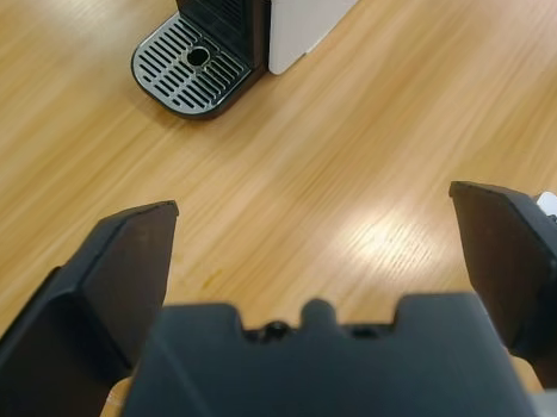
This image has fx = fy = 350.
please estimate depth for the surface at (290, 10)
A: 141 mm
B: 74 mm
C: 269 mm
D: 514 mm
C: 269 mm
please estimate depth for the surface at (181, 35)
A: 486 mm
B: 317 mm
B: 317 mm
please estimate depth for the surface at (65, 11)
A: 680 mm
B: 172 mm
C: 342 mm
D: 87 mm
C: 342 mm
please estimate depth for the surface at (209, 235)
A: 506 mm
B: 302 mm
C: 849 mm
B: 302 mm
